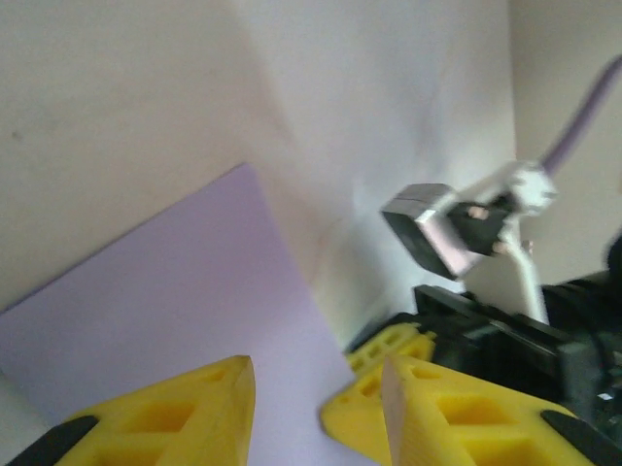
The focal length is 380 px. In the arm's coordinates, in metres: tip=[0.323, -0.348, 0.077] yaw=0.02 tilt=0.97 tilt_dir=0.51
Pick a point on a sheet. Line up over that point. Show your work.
Sheet: pixel (175, 301)
Where the gripper would land: (178, 329)
Offset right in the picture ~ -0.001 m
Offset up in the picture ~ 0.010 m
Picture right, in the arm's axes = (cos(yaw), sin(yaw)) = (cos(0.02), sin(0.02)) = (1.000, 0.020)
Picture up, in the arm's axes = (-sin(yaw), cos(yaw)) = (-0.020, 1.000)
Move = offset right * picture right + offset up * picture up = -0.001 * (1.000, 0.020) + 0.010 * (-0.020, 1.000) = (-0.001, 0.010) m
New position = tip + move = (0.323, -0.348) + (-0.001, 0.010) = (0.322, -0.338) m
Length of the move = sqrt((-0.001)**2 + 0.010**2) = 0.010 m
Already lined up (within 0.02 m)? 0.010 < 0.02, so yes
